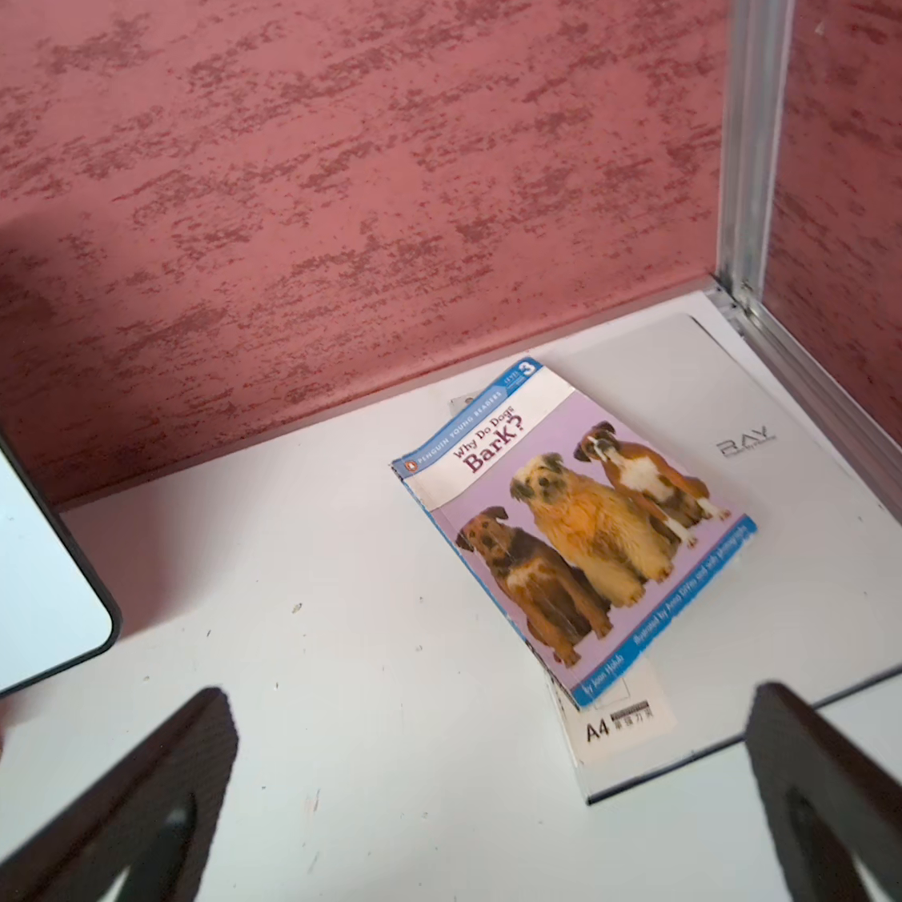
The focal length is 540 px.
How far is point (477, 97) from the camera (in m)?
0.423
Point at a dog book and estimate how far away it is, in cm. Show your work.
Position in the image: (573, 524)
Edges: (483, 392), (670, 620)
Span in pixels = √((670 - 483)² + (620 - 392)²) = 295 px
Real span ≈ 22.0 cm
Depth = focal length · real span / span in pixels = 540 · 22.0 / 295 = 40.3 cm
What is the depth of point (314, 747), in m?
0.344
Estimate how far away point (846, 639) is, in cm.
29.7
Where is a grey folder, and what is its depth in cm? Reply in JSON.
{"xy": [829, 540], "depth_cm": 33.2}
